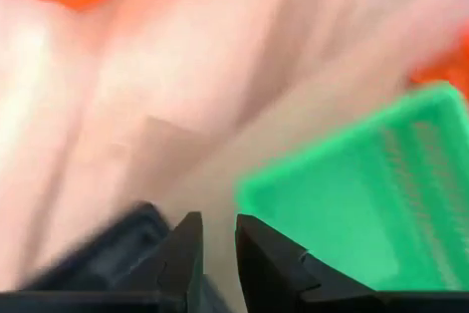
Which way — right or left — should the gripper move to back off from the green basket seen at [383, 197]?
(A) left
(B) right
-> (A) left
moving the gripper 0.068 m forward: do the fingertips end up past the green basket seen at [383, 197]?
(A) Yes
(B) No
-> (B) No
